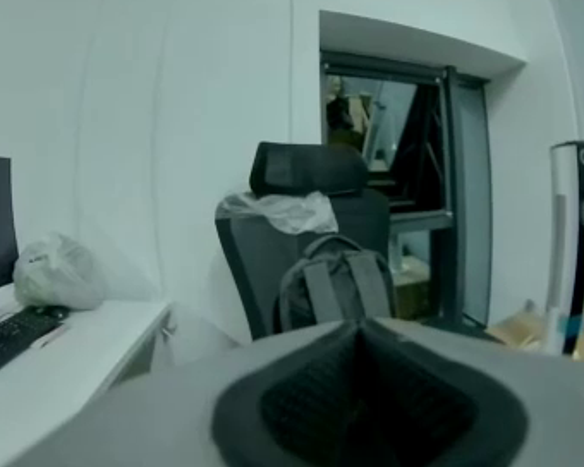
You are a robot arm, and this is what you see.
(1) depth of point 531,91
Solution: Around 958 millimetres.
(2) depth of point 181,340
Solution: Around 1029 millimetres.
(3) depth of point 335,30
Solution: Around 956 millimetres.
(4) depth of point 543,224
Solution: Around 1071 millimetres.
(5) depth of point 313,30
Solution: Around 835 millimetres.
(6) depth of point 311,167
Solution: Around 798 millimetres.
